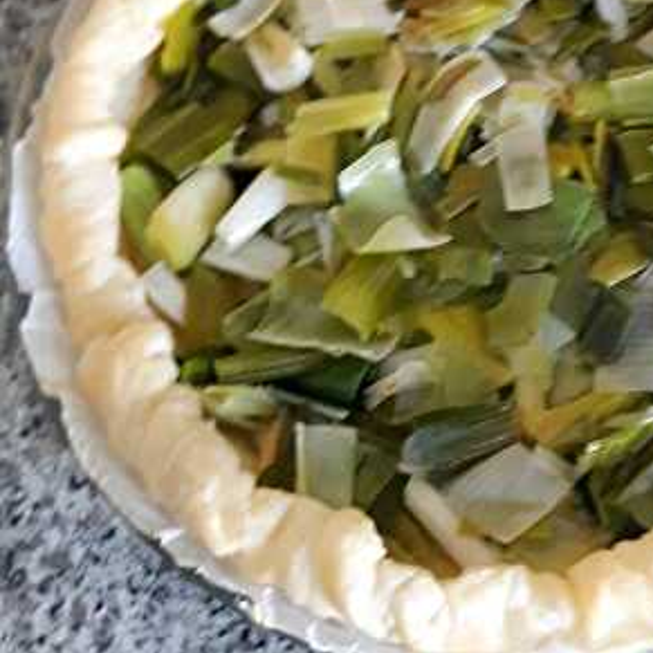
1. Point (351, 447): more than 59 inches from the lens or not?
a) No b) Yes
a
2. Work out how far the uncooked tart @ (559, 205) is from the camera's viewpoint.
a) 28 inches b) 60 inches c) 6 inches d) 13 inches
a
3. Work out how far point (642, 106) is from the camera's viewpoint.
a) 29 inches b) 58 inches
a
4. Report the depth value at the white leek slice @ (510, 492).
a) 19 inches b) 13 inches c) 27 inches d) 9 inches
c
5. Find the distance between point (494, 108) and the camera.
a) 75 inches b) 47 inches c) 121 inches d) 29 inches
d
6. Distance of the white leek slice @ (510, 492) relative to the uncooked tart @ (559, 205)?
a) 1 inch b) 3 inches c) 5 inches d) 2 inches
b
